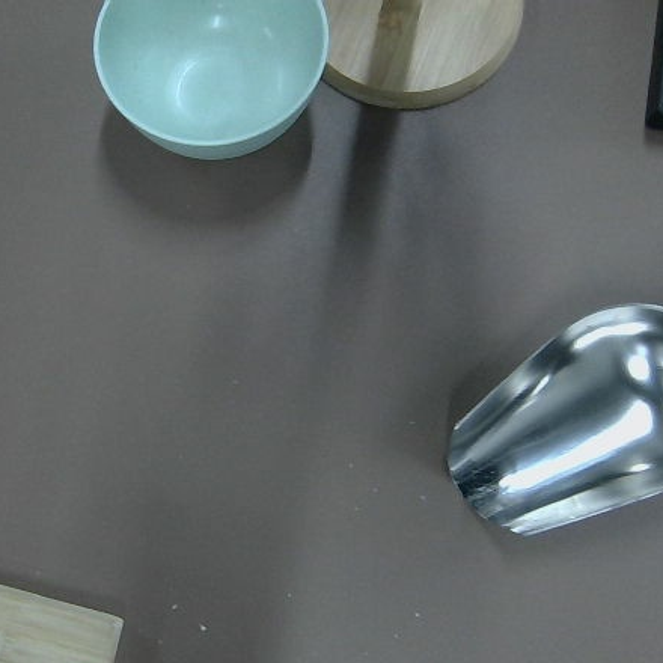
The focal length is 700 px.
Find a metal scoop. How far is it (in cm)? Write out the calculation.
Position in the image: (623, 407)
Edges: (572, 325), (631, 501)
Size in the image = √((631 − 572)² + (501 − 325)²) = 186 px
Real size ≈ 9.6 cm
Depth = focal length × real size / size in the image = 700 × 9.6 / 186 = 36.1 cm
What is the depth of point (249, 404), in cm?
41.1
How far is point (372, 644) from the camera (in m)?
0.381
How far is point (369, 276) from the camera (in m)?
0.422
